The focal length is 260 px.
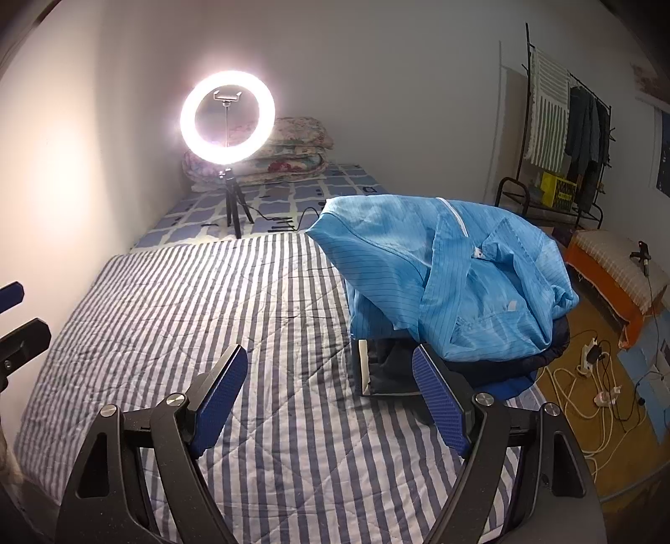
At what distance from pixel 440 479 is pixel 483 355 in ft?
0.574

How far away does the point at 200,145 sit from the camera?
576mm

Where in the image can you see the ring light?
[227,117]

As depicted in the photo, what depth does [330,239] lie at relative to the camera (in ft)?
0.806

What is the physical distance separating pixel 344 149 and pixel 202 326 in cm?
156.7

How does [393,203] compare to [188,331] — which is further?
[188,331]

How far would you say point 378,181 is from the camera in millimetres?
1779

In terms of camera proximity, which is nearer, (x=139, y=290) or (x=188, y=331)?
(x=188, y=331)

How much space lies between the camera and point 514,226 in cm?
27.6

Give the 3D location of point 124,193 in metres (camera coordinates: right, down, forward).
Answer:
(-0.728, -0.294, 0.665)

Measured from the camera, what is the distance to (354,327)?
233mm

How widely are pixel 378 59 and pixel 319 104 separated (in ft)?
1.745

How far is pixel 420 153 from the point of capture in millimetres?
1680

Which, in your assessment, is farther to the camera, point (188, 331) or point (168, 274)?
point (168, 274)

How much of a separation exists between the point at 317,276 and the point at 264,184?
84.8 cm

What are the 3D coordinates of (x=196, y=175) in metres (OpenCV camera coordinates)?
(-0.663, -0.499, 1.087)

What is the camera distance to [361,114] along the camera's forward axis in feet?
4.837

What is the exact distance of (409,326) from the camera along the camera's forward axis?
7.82 inches
